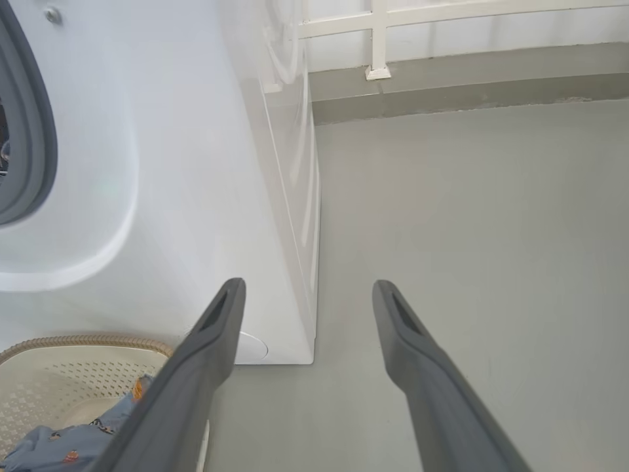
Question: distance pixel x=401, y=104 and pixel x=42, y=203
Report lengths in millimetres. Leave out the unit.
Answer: 837

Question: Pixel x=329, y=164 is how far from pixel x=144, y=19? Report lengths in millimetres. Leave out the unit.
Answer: 653

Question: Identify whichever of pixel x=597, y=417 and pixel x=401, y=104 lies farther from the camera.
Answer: pixel x=401, y=104

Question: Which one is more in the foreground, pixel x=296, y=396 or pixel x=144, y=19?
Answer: pixel x=144, y=19

